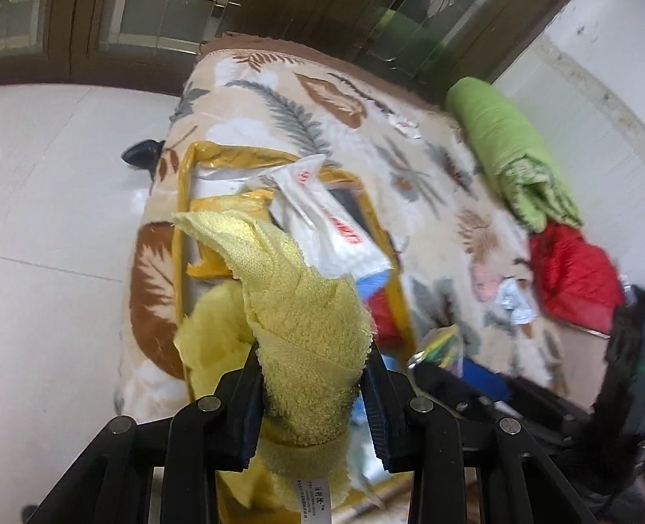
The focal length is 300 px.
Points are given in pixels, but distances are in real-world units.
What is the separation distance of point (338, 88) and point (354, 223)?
0.407 metres

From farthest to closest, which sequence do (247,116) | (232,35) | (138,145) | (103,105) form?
1. (103,105)
2. (138,145)
3. (232,35)
4. (247,116)

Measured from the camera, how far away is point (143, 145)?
0.669 m

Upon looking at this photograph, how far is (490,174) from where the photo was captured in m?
0.588

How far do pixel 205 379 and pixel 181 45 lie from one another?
1.153 meters

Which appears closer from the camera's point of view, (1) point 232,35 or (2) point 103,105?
(1) point 232,35

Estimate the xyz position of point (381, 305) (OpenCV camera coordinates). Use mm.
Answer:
(53, 38, 263)

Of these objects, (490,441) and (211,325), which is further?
(211,325)

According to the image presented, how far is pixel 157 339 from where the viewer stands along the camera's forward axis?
0.655 feet

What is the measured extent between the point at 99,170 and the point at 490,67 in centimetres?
144.3

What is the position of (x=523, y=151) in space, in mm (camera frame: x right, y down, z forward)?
(419, -235, 500)

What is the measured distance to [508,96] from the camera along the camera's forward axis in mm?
989

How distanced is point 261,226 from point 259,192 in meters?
0.126

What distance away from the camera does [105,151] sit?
68.9 centimetres

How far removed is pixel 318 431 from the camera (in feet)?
0.296

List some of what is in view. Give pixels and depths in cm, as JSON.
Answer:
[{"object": "leaf-patterned blanket", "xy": [268, 97], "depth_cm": 39.1}, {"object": "rolled green quilt", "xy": [509, 147], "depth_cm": 53.0}, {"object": "bunched yellow towel", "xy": [302, 343], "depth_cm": 9.3}, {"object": "red garment", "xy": [573, 269], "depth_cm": 47.6}]

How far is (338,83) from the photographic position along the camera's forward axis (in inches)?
20.42

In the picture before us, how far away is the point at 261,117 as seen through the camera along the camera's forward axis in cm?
36.0
